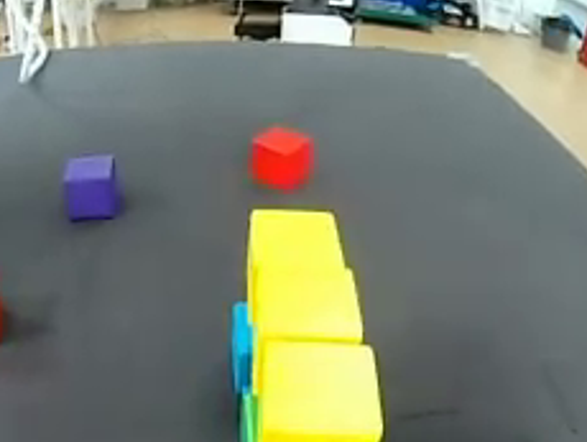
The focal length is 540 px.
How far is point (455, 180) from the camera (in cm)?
39.9
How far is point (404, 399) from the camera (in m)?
0.246
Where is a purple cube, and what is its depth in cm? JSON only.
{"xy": [88, 180], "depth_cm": 30.8}
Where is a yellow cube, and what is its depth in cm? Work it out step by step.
Pixel: (320, 399)
Edge pixels: (259, 416), (381, 416)
Apparent span = 381 - 259 = 122 px
Real span ≈ 3.0 cm
Depth = focal length × real span / apparent span = 540 × 3.0 / 122 = 13.3 cm
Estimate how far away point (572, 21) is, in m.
3.896
